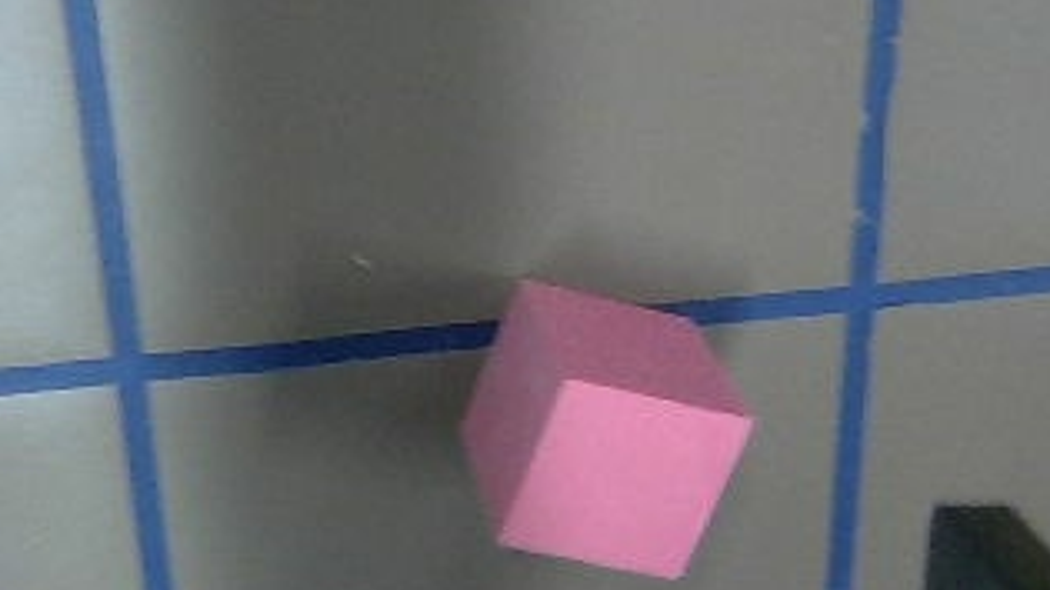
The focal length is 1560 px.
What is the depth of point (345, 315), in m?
0.490
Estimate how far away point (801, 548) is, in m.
0.546
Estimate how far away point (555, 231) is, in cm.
48.6
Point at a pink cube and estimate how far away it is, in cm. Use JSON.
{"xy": [608, 428], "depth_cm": 44.3}
